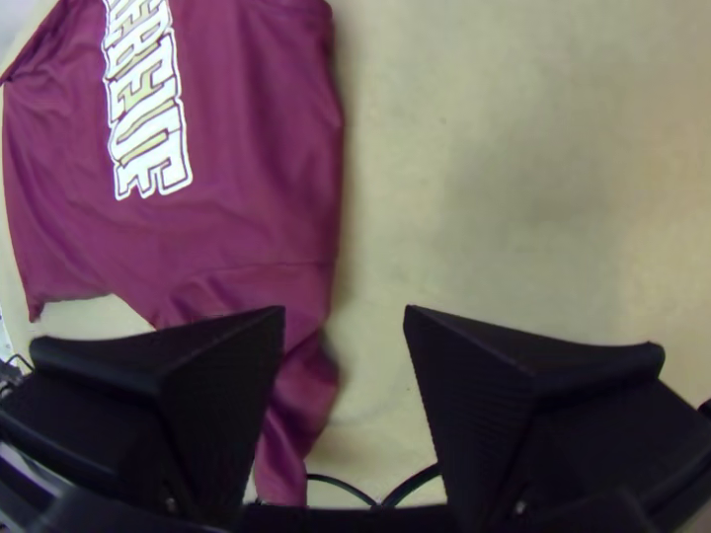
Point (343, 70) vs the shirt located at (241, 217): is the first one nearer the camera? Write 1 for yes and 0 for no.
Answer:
1
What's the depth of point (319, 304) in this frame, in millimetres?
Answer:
It's about 183 mm away.
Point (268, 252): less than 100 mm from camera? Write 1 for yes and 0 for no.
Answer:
0
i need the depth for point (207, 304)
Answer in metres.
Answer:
That's 0.209 m.
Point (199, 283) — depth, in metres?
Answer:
That's 0.206 m.
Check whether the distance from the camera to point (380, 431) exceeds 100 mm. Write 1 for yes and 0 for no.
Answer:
1
